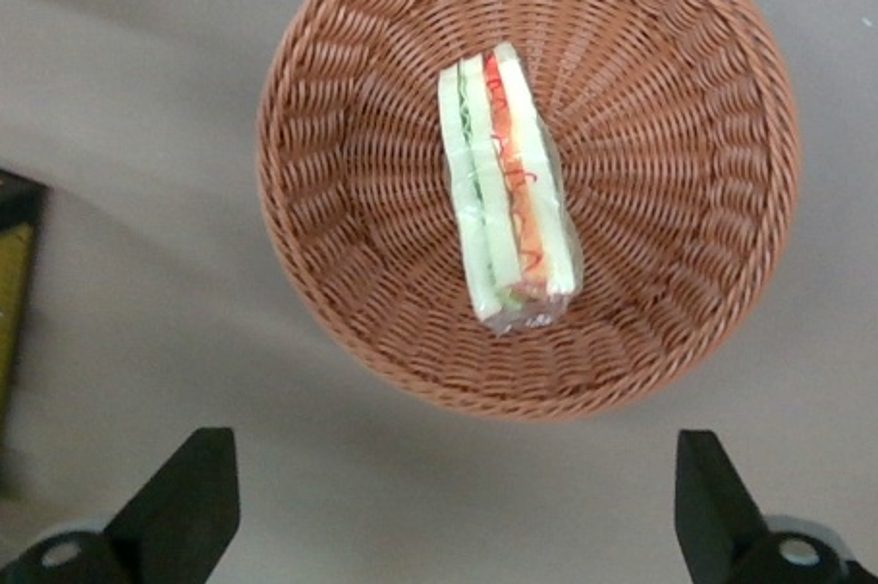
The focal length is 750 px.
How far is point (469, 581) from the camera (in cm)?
53.7
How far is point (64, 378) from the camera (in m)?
0.514
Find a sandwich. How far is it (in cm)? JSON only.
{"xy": [510, 191], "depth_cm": 36.7}
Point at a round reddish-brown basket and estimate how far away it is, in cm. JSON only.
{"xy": [340, 76], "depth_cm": 43.2}
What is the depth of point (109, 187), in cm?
47.7
